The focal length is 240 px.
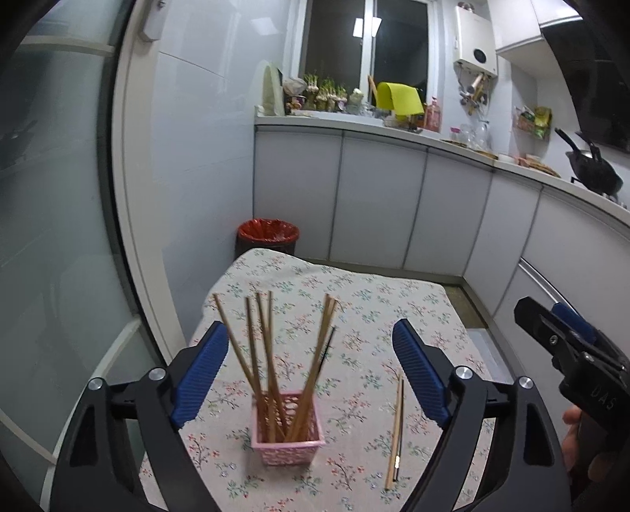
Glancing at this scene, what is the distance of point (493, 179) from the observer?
0.93m

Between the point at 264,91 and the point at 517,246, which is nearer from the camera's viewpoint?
the point at 517,246

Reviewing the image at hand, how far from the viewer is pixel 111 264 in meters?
0.23

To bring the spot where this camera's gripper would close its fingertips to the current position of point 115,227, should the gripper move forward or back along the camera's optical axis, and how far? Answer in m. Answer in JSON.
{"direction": "forward", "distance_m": 0.090}

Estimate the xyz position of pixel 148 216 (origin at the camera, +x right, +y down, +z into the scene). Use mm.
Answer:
(-222, -60, 276)

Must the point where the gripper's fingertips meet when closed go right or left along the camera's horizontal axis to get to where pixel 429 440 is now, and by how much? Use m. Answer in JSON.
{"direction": "right", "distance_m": 0.187}

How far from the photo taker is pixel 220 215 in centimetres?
80.4

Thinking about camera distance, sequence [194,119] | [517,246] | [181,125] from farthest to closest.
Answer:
[517,246] → [194,119] → [181,125]

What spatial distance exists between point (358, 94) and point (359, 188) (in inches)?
33.02

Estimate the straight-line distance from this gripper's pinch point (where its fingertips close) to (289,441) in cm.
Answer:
21.9

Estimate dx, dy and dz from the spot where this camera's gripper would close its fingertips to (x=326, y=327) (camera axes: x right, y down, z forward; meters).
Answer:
(0.017, 0.035, 0.116)

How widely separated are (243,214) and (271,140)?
1.201 feet

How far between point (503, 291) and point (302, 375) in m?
0.99

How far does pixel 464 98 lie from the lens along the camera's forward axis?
3.743 feet

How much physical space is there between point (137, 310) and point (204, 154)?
50.7 centimetres

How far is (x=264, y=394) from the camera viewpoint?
0.25 meters

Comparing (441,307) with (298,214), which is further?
(298,214)

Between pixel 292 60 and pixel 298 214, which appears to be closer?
pixel 298 214

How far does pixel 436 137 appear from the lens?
134.6cm

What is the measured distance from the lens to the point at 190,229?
0.62 m

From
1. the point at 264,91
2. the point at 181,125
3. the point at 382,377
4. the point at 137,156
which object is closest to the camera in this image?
the point at 137,156

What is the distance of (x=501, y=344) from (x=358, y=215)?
3.030 feet

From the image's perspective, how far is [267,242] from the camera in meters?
0.90

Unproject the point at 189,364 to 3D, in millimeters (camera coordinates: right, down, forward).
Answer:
(-46, 40, 78)

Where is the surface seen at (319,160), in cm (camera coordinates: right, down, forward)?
(4.2, -44.7, 101.9)

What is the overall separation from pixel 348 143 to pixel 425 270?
2.551 feet

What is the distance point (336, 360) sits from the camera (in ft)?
1.38
